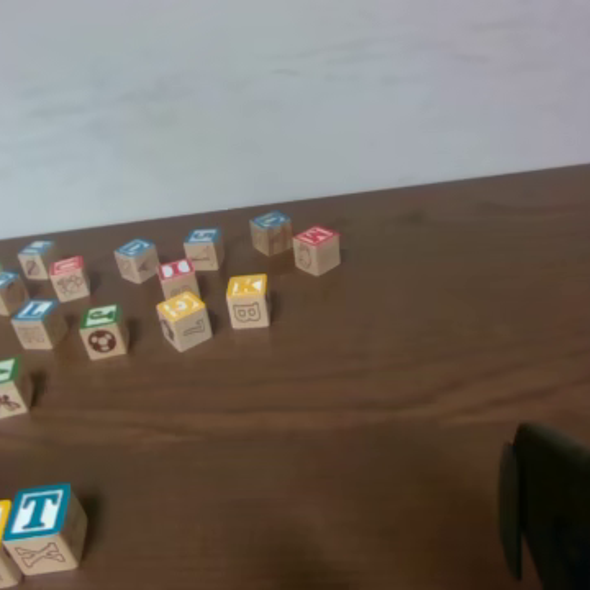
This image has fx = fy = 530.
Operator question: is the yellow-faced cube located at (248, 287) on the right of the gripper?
yes

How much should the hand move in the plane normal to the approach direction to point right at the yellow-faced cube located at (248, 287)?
1.7 centimetres right; 9.7 centimetres down

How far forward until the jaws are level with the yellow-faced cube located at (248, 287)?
about 30.6 centimetres

